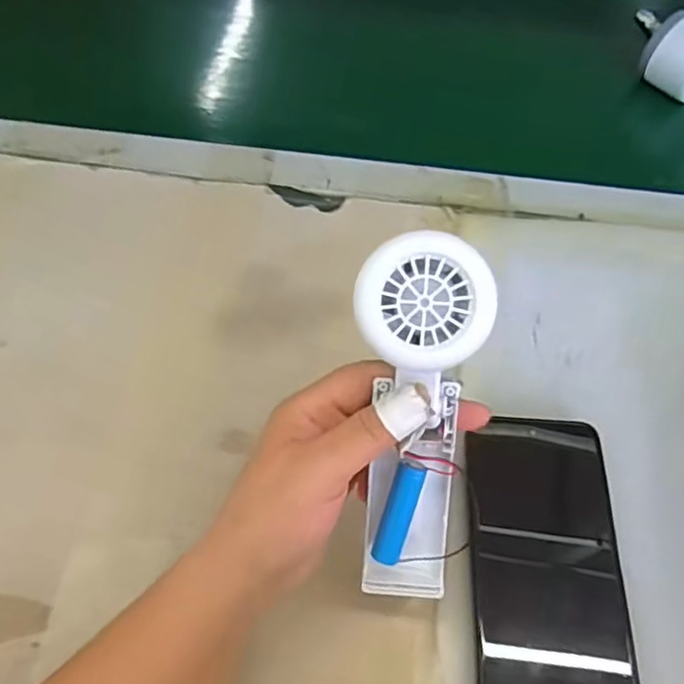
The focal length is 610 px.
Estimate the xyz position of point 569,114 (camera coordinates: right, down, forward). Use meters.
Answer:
(0.226, -0.226, 0.611)

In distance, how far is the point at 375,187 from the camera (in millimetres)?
479

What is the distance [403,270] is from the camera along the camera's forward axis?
0.24m

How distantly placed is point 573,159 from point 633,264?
22.6 cm

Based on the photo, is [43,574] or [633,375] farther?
[633,375]

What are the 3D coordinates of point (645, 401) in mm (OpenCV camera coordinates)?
(188, 37, 380)

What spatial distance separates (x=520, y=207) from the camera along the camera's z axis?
0.47 metres

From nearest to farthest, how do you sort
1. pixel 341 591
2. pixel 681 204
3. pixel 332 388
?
pixel 332 388, pixel 341 591, pixel 681 204

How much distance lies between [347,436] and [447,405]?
4.9 cm

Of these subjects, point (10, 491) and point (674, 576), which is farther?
point (10, 491)

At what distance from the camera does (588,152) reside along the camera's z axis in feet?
2.01

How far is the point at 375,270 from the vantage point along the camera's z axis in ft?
0.81

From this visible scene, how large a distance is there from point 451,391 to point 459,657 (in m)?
0.14

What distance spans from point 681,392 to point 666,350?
1.19 inches

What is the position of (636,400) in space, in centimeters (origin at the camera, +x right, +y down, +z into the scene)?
(18.3, 3.6, 38.1)

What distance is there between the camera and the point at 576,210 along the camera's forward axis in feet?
1.54

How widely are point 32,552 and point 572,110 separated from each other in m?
0.59

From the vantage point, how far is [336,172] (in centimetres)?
48.5

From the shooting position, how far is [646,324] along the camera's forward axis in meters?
0.41

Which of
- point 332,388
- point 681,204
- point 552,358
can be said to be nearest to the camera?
point 332,388

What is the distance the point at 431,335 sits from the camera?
0.808ft

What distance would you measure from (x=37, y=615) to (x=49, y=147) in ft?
1.19

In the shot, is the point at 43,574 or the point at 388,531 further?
the point at 43,574
